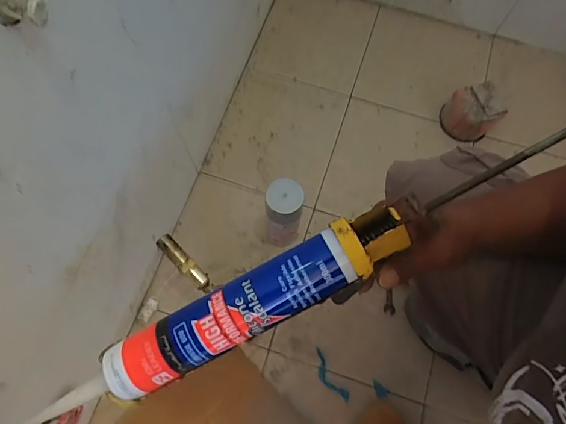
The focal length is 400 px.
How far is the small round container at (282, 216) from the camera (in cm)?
72.9
